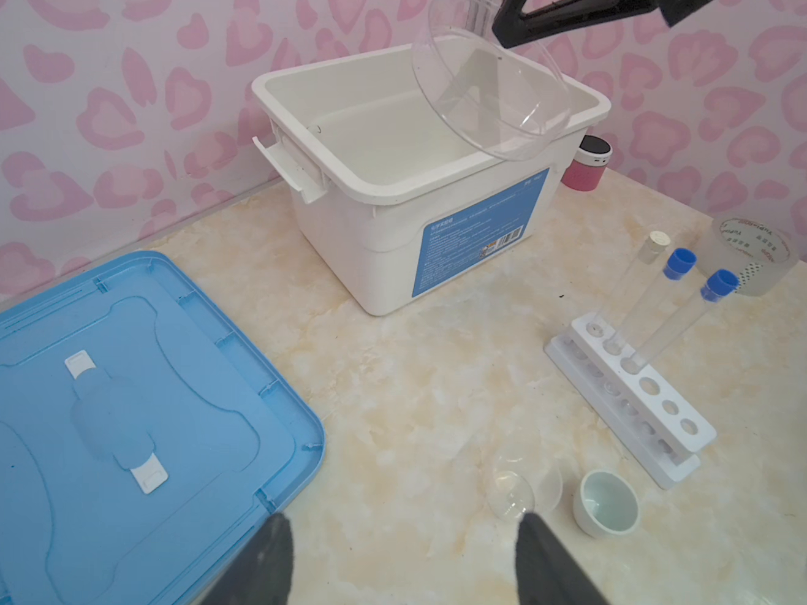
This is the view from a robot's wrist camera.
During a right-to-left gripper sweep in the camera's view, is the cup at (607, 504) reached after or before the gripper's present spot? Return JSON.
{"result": "before"}
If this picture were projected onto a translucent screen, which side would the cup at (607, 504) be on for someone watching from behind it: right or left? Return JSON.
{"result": "left"}
